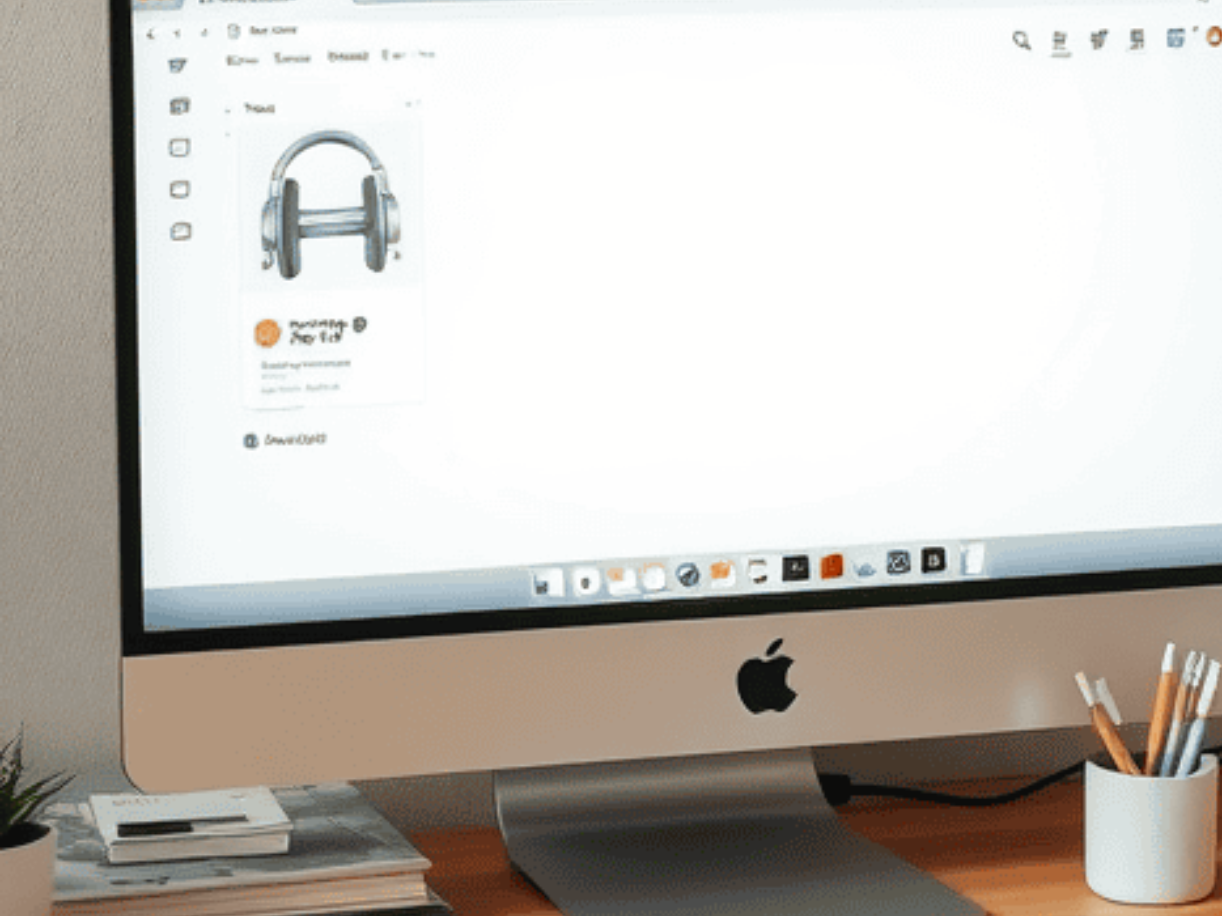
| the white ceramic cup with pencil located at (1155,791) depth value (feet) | 6.1 |
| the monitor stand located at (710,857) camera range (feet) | 6.3 |
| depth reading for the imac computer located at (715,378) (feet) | 6.1 |
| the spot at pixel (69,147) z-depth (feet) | 6.4 |
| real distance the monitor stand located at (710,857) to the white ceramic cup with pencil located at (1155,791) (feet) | 0.7 |
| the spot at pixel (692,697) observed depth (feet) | 6.1 |
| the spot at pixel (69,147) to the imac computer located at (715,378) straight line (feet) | 1.1 |
